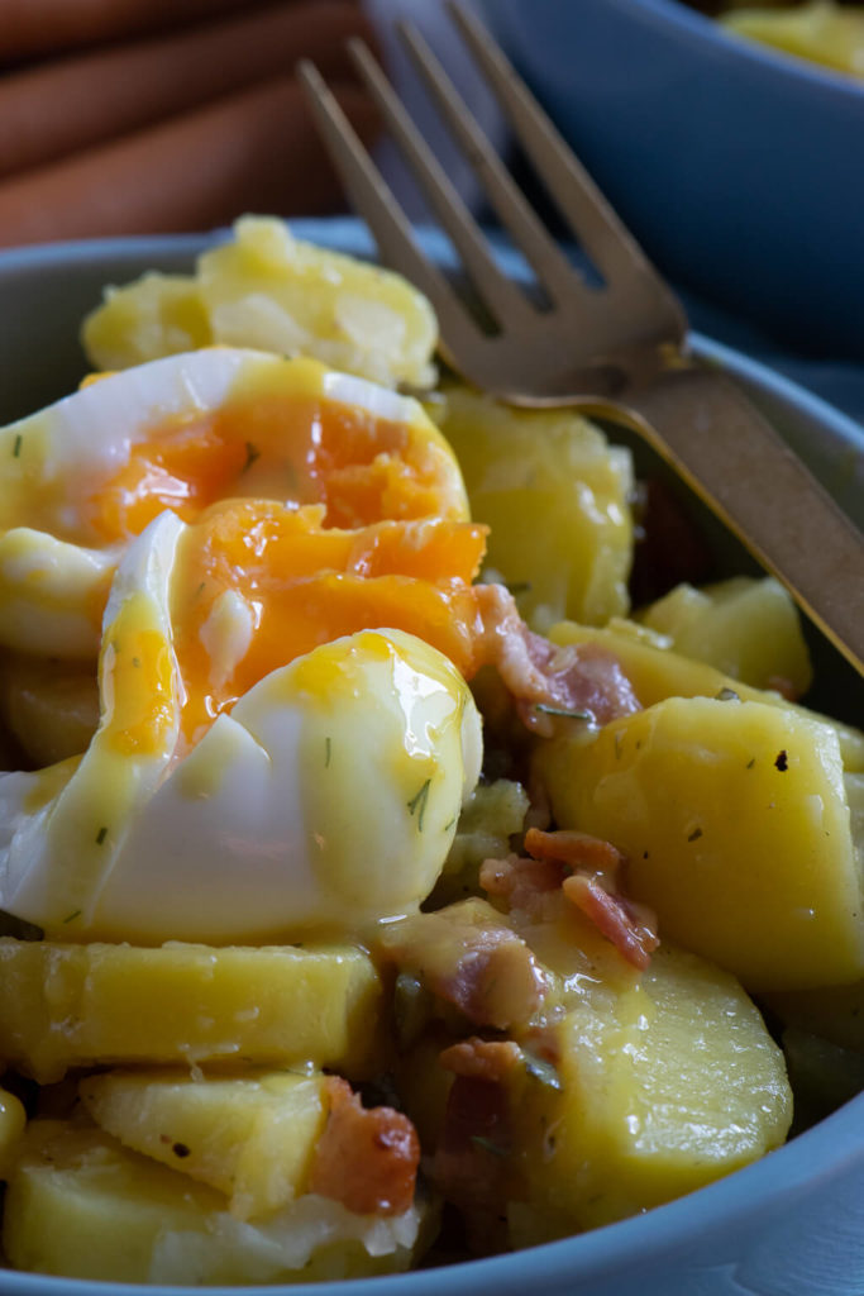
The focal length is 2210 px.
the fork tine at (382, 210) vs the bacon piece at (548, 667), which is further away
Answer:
The fork tine
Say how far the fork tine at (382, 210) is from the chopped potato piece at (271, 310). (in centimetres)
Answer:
3 centimetres
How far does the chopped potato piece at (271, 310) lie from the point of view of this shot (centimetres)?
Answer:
21 centimetres
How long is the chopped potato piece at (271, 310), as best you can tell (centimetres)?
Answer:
3 centimetres
